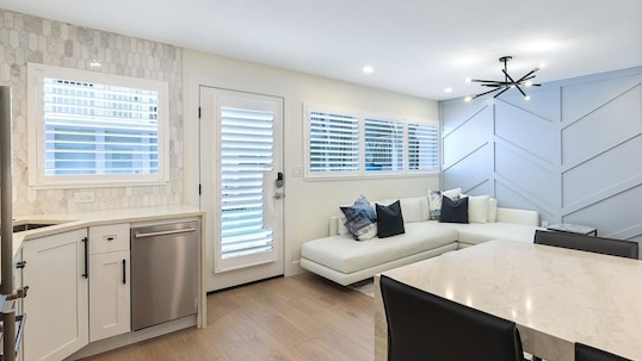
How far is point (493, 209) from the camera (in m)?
5.00
